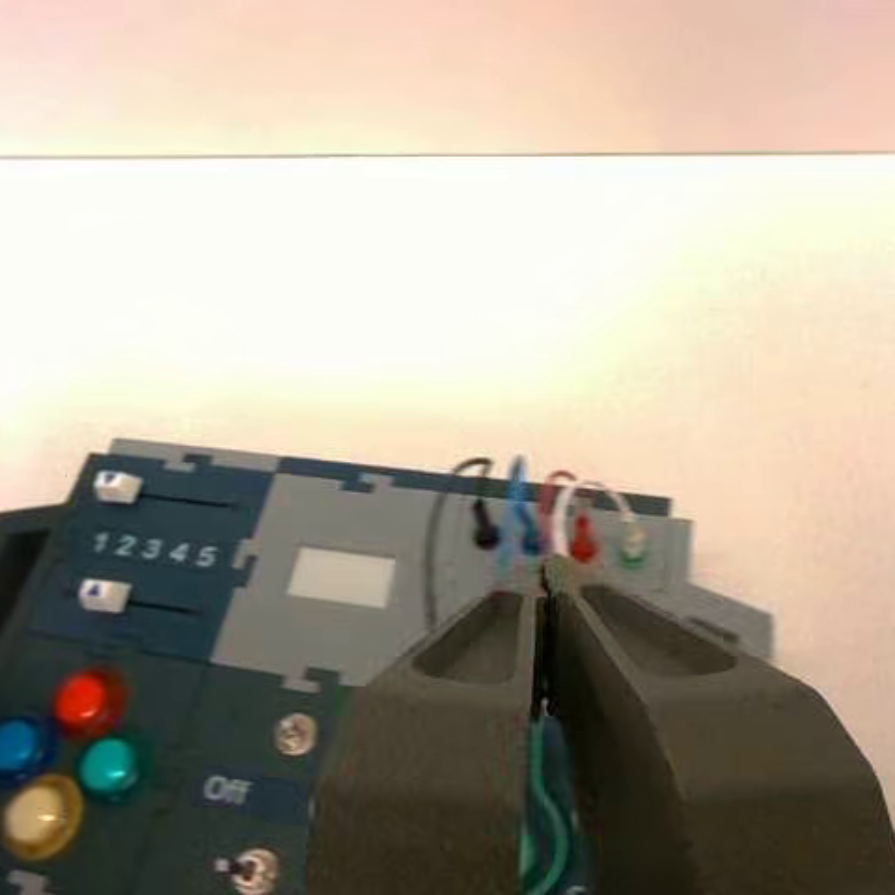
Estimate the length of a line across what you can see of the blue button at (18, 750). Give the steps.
Real size ≈ 2.6 cm
Edge pixels: (18, 718), (18, 782)
Apparent size = 782 - 718 = 64 px
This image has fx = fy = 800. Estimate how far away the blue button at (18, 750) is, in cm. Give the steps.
Depth = focal length · real size / apparent size = 800 · 2.6 / 64 = 32.5 cm
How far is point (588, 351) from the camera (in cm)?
52.7
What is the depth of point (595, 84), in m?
0.573
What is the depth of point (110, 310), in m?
0.599
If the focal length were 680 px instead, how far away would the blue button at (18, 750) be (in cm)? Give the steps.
Depth = focal length · real size / apparent size = 680 · 2.6 / 64 = 27.6 cm
